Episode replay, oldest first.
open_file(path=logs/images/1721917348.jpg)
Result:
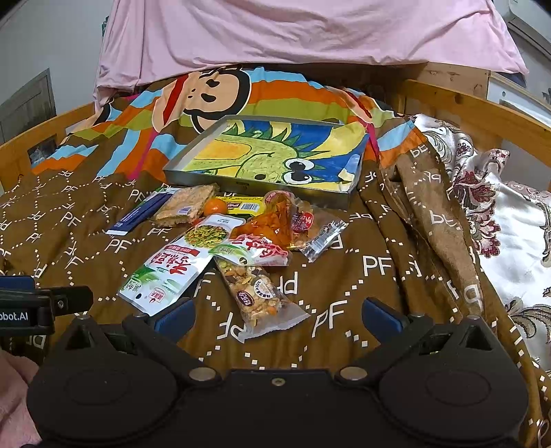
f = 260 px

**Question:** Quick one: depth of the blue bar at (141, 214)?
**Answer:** 0.360 m.

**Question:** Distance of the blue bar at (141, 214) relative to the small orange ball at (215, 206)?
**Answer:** 0.130 m.

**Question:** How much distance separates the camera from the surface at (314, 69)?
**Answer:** 0.701 m.

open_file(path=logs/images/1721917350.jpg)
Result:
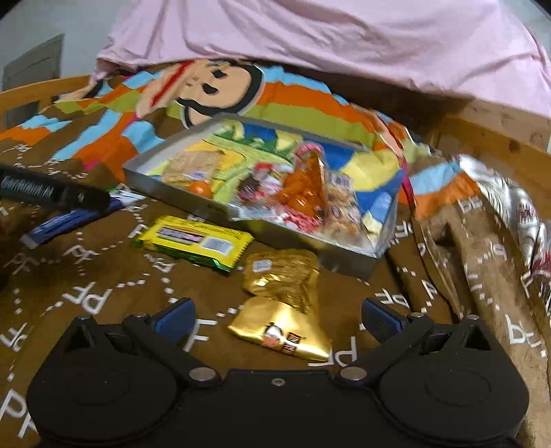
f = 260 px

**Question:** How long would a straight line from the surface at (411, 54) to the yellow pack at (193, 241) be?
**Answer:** 0.648 m.

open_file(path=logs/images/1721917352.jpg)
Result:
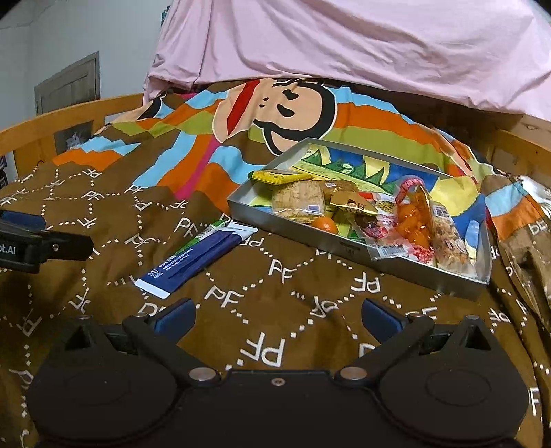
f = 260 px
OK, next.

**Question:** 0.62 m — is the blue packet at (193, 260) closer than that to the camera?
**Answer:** Yep.

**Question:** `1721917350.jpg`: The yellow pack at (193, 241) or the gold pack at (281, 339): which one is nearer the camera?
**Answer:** The gold pack.

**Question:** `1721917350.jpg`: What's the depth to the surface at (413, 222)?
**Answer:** 0.272 m.

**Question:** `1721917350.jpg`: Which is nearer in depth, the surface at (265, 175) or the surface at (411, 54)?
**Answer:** The surface at (265, 175).

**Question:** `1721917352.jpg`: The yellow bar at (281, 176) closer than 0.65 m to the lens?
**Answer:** Yep.

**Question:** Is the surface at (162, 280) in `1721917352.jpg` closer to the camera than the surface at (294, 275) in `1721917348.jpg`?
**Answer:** Yep.

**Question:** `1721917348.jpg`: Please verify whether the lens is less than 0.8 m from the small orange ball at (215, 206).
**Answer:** Yep.

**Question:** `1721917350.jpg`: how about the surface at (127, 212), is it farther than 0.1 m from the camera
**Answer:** Yep.

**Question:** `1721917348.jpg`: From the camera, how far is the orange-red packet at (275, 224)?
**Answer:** 0.285 m.

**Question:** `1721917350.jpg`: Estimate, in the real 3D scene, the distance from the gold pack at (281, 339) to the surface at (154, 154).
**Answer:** 0.346 m.

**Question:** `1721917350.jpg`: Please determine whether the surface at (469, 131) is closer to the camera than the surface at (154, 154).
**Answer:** Nope.

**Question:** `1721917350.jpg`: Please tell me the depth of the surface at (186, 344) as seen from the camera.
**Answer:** 0.139 m.

